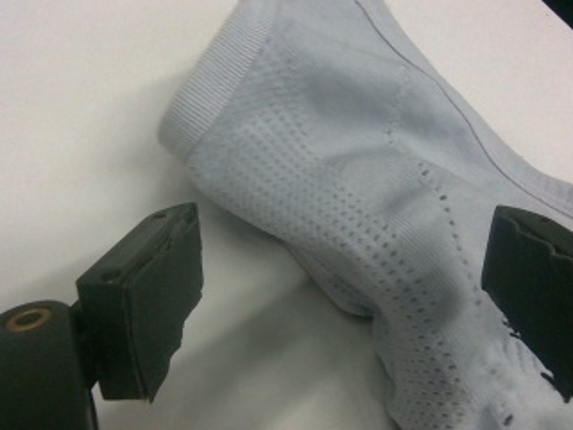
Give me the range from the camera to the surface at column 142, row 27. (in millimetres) around 201 mm
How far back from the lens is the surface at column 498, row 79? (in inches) around 10.6 in
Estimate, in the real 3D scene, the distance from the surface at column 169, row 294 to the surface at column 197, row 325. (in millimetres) around 65 mm
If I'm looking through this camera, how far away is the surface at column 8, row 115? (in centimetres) around 16.0 cm
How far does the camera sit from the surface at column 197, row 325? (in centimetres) around 14.2 cm
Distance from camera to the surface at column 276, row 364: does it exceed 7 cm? yes
